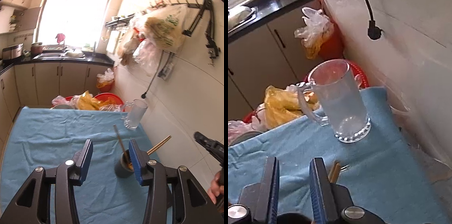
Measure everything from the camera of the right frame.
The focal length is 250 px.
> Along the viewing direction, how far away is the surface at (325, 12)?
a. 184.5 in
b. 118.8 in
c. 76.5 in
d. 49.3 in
d
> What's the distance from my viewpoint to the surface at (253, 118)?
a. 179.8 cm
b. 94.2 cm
b
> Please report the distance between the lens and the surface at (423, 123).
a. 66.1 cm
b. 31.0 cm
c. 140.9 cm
a
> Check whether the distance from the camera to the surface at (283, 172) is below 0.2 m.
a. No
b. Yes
a
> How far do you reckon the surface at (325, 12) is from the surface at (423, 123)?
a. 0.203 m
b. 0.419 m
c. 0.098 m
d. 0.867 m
d
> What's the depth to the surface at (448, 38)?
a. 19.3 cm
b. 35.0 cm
b
